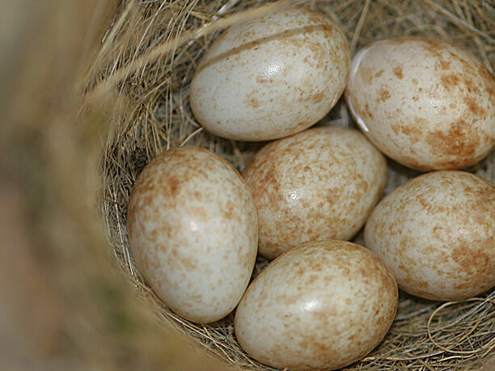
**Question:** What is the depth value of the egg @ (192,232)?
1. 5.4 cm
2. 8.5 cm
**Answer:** 2

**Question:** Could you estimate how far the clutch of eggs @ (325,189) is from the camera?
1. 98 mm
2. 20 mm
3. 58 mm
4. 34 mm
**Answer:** 1

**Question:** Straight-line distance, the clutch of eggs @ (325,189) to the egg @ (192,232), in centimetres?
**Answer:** 1.9 cm.

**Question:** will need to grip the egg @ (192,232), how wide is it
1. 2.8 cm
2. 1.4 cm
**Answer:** 2

